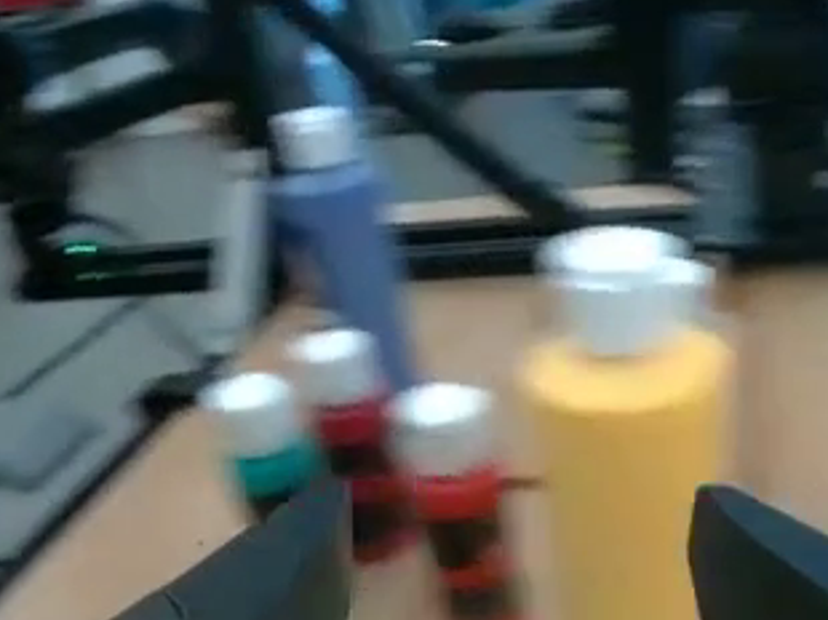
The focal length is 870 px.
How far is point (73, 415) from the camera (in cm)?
70.7
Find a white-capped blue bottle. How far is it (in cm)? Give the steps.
Pixel: (337, 239)
Edge pixels: (293, 266), (395, 235)
Apparent span = sqrt((395 - 293)^2 + (266 - 235)^2) = 107 px
Actual span ≈ 5.2 cm
Distance from the camera = focal length * actual span / apparent span = 870 * 5.2 / 107 = 42.3 cm
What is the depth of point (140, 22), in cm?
77.9
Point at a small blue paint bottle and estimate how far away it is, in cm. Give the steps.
Pixel: (249, 402)
Edge pixels: (231, 453), (305, 422)
Apparent span = sqrt((305 - 231)^2 + (453 - 422)^2) = 80 px
Actual span ≈ 2.9 cm
Distance from the camera = focal length * actual span / apparent span = 870 * 2.9 / 80 = 31.5 cm
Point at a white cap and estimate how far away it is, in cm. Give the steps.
Pixel: (439, 412)
Edge pixels: (393, 428), (492, 428)
Apparent span = 492 - 393 = 99 px
Actual span ≈ 3.3 cm
Distance from the camera = focal length * actual span / apparent span = 870 * 3.3 / 99 = 29.0 cm
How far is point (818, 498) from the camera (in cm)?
36.4
